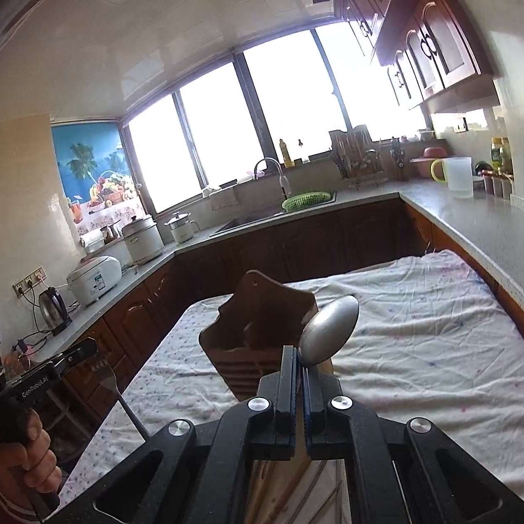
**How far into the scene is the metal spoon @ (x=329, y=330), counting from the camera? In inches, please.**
Around 4.3 inches

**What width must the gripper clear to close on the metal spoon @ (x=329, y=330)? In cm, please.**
Around 1.9 centimetres

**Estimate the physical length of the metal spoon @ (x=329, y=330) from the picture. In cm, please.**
Around 3.7 centimetres

